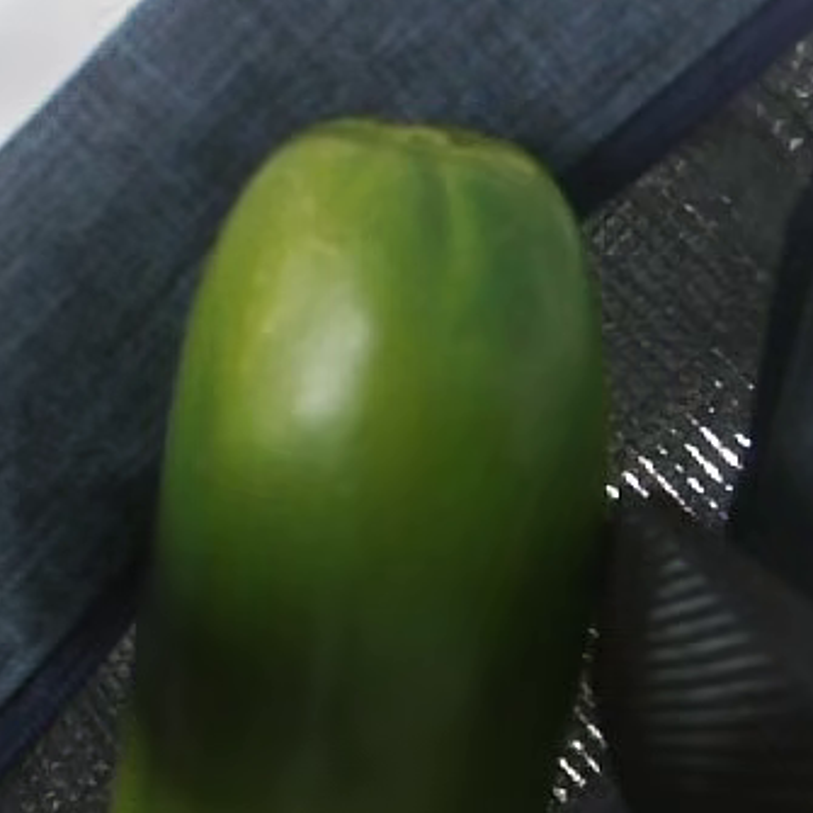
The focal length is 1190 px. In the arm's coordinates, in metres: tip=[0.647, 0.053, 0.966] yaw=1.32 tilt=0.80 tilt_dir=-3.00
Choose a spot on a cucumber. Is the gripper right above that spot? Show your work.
Cucumber: at (365, 515)
Going straight down, the gripper lands at: (285, 577)
Error right in the image ≈ 0.012 m
Error up in the image ≈ 0.004 m
Image right, in the arm's axes = (cos(yaw), sin(yaw)) = (cos(1.32), sin(1.32)) = (0.248, 0.969)
Image up, in the arm's axes = (-sin(yaw), cos(yaw)) = (-0.969, 0.248)
Move = error right × image right + error up × image up = 0.012 × (0.248, 0.969) + 0.004 × (-0.969, 0.248) = (-0.001, 0.013) m
New position = tip + move = (0.647, 0.053) + (-0.001, 0.013) = (0.646, 0.066) m
Length of the move = √((-0.001)² + 0.013²) = 0.013 m
Lined up (within 0.02 m)? 0.013 < 0.02, so yes
